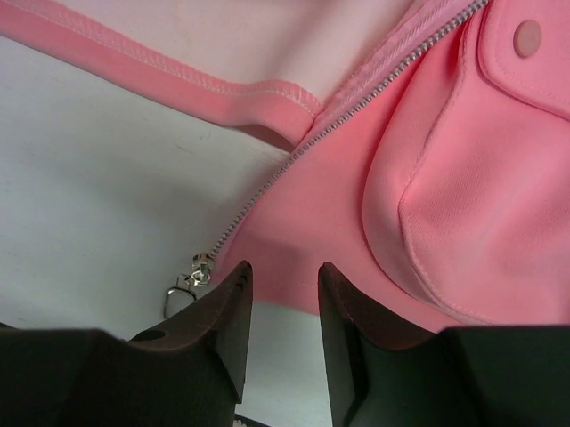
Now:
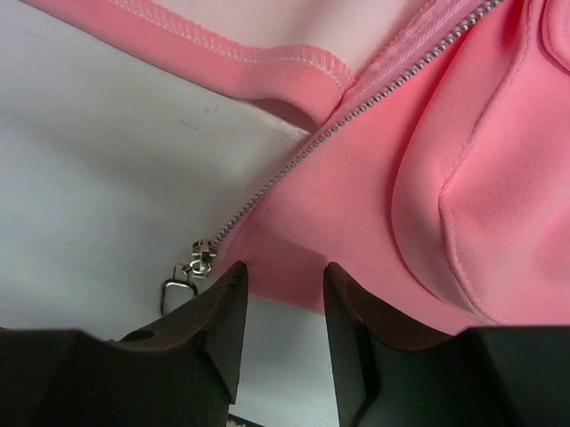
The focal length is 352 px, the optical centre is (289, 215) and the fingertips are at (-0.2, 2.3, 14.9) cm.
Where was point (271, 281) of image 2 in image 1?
[266, 283]
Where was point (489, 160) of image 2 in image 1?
[441, 170]
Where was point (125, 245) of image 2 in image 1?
[133, 258]
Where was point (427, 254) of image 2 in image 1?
[393, 253]
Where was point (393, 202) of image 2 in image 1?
[363, 208]
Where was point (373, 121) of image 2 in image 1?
[342, 139]
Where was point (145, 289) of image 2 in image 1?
[150, 296]
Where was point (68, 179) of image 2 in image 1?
[83, 199]
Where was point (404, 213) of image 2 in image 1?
[373, 218]
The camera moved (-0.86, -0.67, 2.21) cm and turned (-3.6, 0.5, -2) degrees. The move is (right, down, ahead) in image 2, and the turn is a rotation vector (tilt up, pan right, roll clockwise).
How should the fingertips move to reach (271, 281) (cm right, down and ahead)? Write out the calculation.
Match in image 1: (266, 283)
Lens distortion: small
Corrected for the turn = (266, 283) rotated by (3.6, -0.5, 2) degrees = (261, 259)
Shift in y = 259 - 281 = -22 px
Pixels from centre = 259 - 215 = 44 px
Depth = (focal length * move down - pixels from centre * move ahead) / shift = (352 * (-0.67) - 44 * 2.21) / (-22) = (-235.84 - 97.24) / (-22) = -333.08 / (-22) = 15.1 cm
Right of the camera = (x - centre x) * depth / focal length = (271 - 289) * 15.1 / 352 = -0.8 cm
Down from the camera = (y - centre y) * depth / focal length = (281 - 215) * 15.1 / 352 = 2.8 cm
From the fingertips = (right, down, depth) - fingertips = (-0.8, 2.8, 15.1) - (-0.2, 2.3, 14.9) = (-0.6, 0.5, 0.2) cm
If I closed now, would that point be between the fingertips? yes
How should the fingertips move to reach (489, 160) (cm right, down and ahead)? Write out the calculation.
Match in image 1: (441, 170)
Lens distortion: small
Corrected for the turn = (441, 170) rotated by (3.6, -0.5, 2) degrees = (441, 153)
Shift in x = 441 - 489 = -48 px
Pixels from centre = 441 - 289 = 152 px
Depth = (focal length * move right - pixels from centre * move ahead) / shift = (352 * (-0.86) - 152 * 2.21) / (-48) = (-302.72 - 335.92) / (-48) = -638.64 / (-48) = 13.3 cm
Right of the camera = (x - centre x) * depth / focal length = (489 - 289) * 13.3 / 352 = 7.6 cm
Down from the camera = (y - centre y) * depth / focal length = (160 - 215) * 13.3 / 352 = -2.1 cm
From the fingertips = (right, down, depth) - fingertips = (7.6, -2.1, 13.3) - (-0.2, 2.3, 14.9) = (7.8, -4.4, -1.6) cm
If I closed now, would that point be between the fingertips? no
